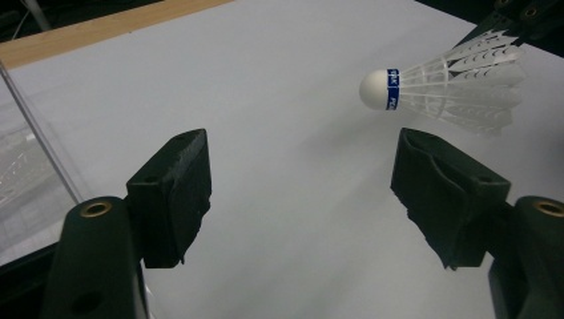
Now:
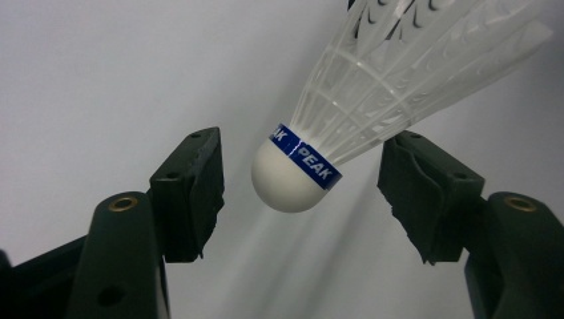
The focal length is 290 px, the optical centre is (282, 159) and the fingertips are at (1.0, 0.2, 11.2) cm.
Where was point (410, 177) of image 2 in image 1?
[429, 180]
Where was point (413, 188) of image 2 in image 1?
[432, 191]
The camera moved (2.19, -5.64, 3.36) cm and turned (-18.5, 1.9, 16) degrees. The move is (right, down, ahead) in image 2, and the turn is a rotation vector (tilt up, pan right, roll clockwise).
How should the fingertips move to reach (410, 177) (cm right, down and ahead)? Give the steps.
In image 1: (429, 180)
Lens distortion: small
Without the rotation = (429, 180) rotated by (18.5, -1.9, -16) degrees = (411, 44)
Parallax in y = 44 - 177 = -133 px
Pixels from centre = 44 - 159 = -115 px
Depth = (focal length × move down - pixels from centre × move ahead) / parallax = (290 × (-5.64) - (-115) × 3.36) / (-133) = (-1635.6 - (-386.4)) / (-133) = -1249.2 / (-133) = 9.4 cm
Right of the camera = (x - centre x) × depth / focal length = (410 - 282) × 9.4 / 290 = 4.1 cm
Down from the camera = (y - centre y) × depth / focal length = (177 - 159) × 9.4 / 290 = 0.6 cm
From the fingertips = (right, down, depth) - fingertips = (4.1, 0.6, 9.4) - (1.0, 0.2, 11.2) = (3.1, 0.4, -1.8) cm
Between the fingers? maybe
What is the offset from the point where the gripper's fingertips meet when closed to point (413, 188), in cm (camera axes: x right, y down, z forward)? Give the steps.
In image 1: (432, 191)
Lens distortion: small
Without the rotation = (432, 191) rotated by (18.5, -1.9, -16) degrees = (416, 55)
Parallax in y = 55 - 188 = -133 px
Pixels from centre = 55 - 159 = -104 px
Depth = (focal length × move down - pixels from centre × move ahead) / parallax = (290 × (-5.64) - (-104) × 3.36) / (-133) = (-1635.6 - (-349.44)) / (-133) = -1286.16 / (-133) = 9.7 cm
Right of the camera = (x - centre x) × depth / focal length = (413 - 282) × 9.7 / 290 = 4.4 cm
Down from the camera = (y - centre y) × depth / focal length = (188 - 159) × 9.7 / 290 = 1.0 cm
From the fingertips = (right, down, depth) - fingertips = (4.4, 1.0, 9.7) - (1.0, 0.2, 11.2) = (3.4, 0.8, -1.5) cm
Between the fingers? maybe
